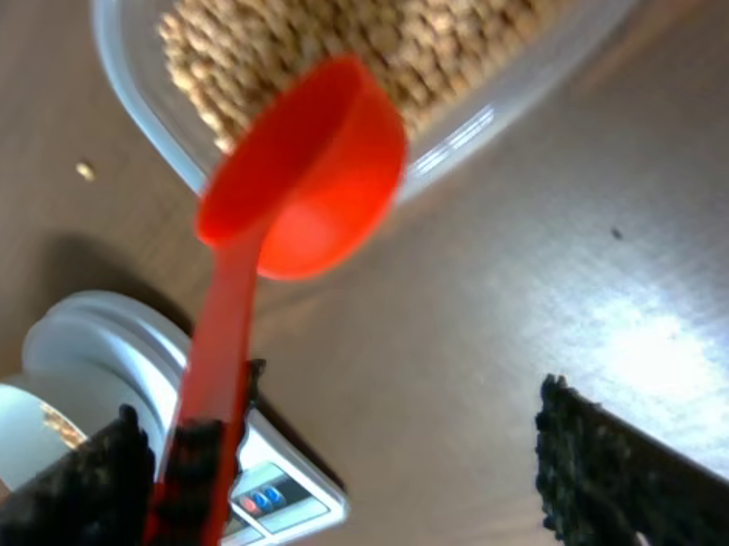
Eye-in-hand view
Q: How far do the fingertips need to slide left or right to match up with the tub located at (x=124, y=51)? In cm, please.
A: Measured sideways from the fingers, the position of the tub located at (x=124, y=51) is 6.9 centimetres to the left.
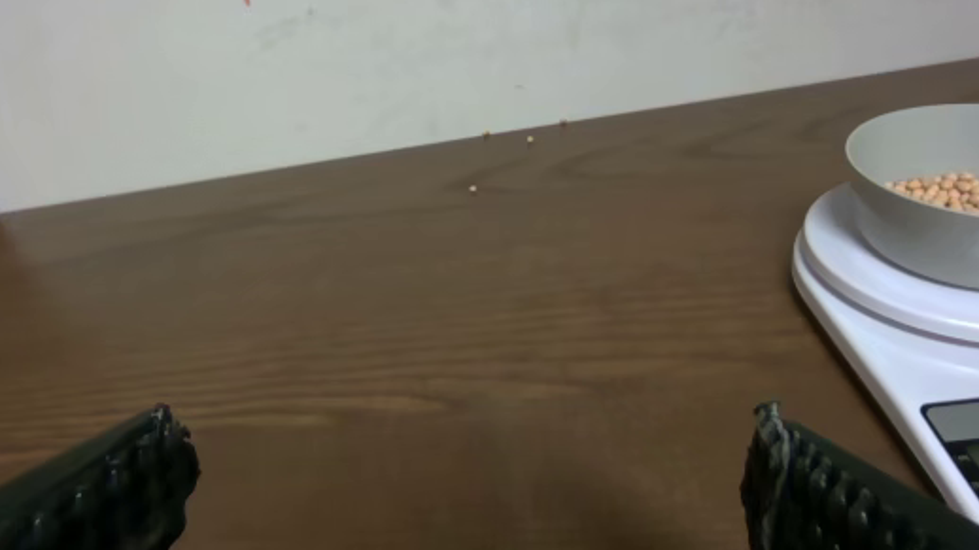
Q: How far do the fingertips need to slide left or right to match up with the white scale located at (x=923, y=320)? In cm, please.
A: Measured sideways from the fingers, the position of the white scale located at (x=923, y=320) is 20.2 centimetres to the right.
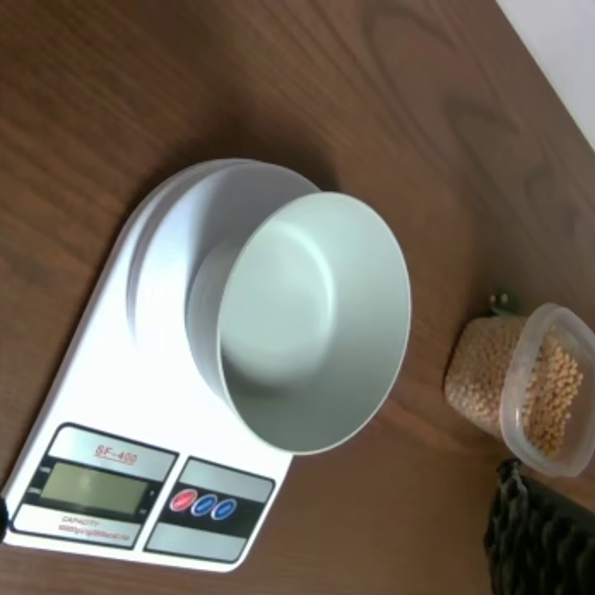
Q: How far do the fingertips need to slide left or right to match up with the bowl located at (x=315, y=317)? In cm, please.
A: Measured sideways from the fingers, the position of the bowl located at (x=315, y=317) is 3.6 centimetres to the right.
